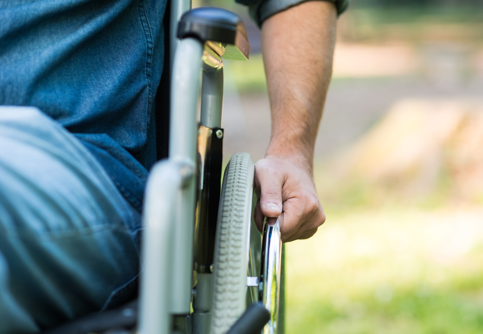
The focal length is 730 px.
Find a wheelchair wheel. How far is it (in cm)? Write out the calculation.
Pixel: (232, 243)
Endpoints: (223, 333), (240, 153)
Size in the image = √((240 − 223)² + (333 − 153)²) = 181 px
Actual size ≈ 22.5 cm
Distance = focal length × actual size ÷ size in the image = 730 × 22.5 ÷ 181 = 90.7 cm
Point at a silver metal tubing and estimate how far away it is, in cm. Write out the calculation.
Pixel: (186, 154)
Endpoints: (180, 313), (186, 38)
Size in the image = √((186 − 180)² + (313 − 38)²) = 275 px
Actual size ≈ 31.3 cm
Distance = focal length × actual size ÷ size in the image = 730 × 31.3 ÷ 275 = 83.1 cm
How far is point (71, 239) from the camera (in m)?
0.807
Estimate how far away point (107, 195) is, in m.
0.856
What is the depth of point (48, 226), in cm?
79.6
